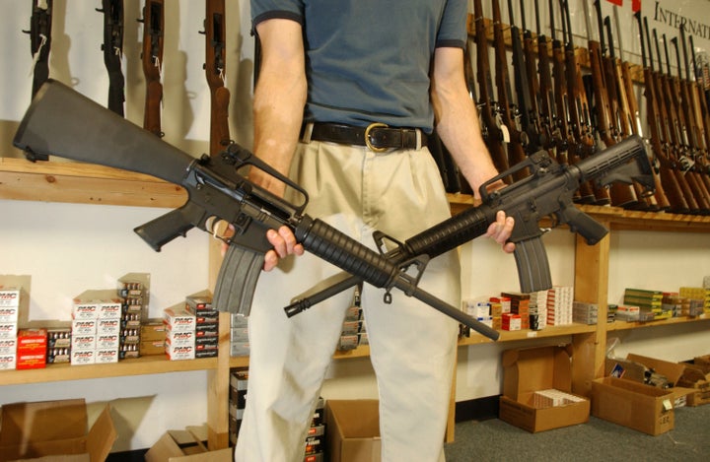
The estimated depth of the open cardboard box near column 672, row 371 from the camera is 254 cm.
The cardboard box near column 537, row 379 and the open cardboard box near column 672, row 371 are 49 cm apart.
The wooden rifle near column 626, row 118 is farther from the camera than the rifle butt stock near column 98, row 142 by 131 cm.
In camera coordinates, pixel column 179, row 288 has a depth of 192 cm.
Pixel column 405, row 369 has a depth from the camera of 126 cm.
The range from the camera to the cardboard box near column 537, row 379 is 249 cm.
